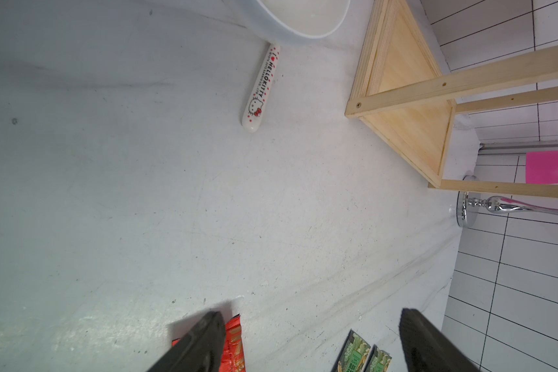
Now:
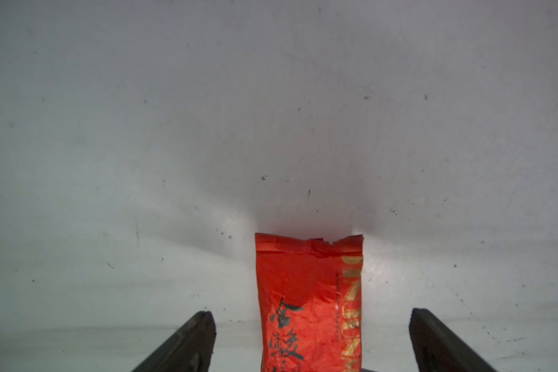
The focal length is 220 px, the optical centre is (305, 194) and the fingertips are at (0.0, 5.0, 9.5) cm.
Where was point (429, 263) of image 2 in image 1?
[274, 313]
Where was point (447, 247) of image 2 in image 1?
[281, 301]
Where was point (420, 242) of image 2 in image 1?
[268, 304]
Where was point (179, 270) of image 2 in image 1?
out of view
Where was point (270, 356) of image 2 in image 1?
out of view
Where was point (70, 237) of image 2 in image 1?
out of view
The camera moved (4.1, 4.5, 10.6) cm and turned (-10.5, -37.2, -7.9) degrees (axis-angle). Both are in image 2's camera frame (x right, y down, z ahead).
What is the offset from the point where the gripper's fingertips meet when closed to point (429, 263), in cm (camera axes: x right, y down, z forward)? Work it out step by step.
Match in image 1: (274, 313)
Lens distortion: small, but non-square pixels can throw off triangulation
Depth by eye: about 12.7 cm
Right of the camera: about 7.1 cm
Down from the camera: about 3.7 cm
Offset = (right, down, depth) - fingertips = (7.1, 3.7, 12.7) - (0.0, 5.0, 9.5) = (7.1, -1.3, 3.2) cm
Would the fingertips close on that exact spot? no
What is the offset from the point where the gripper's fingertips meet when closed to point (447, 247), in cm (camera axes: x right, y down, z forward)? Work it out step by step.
Match in image 1: (281, 301)
Lens distortion: small, but non-square pixels can throw off triangulation
Depth by eye: about 12.4 cm
Right of the camera: about 8.0 cm
Down from the camera: about 2.8 cm
Offset = (right, down, depth) - fingertips = (8.0, 2.8, 12.4) - (0.0, 5.0, 9.5) = (8.0, -2.2, 2.9) cm
Would the fingertips close on that exact spot? no
